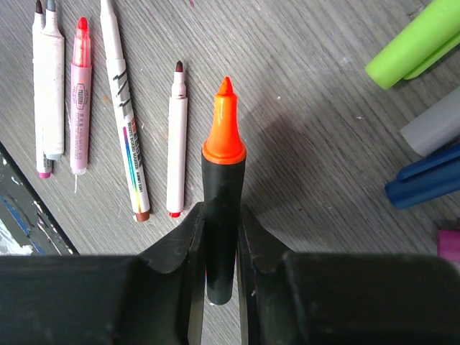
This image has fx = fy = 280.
the highlighter @ x=224, y=150 aperture needed (cm) ... 1.5
measured distance the highlighter @ x=224, y=150 to the white marker @ x=177, y=100 (cm) ... 5.4
the white marker @ x=177, y=100/the highlighter @ x=224, y=150 farther from lens ... white marker
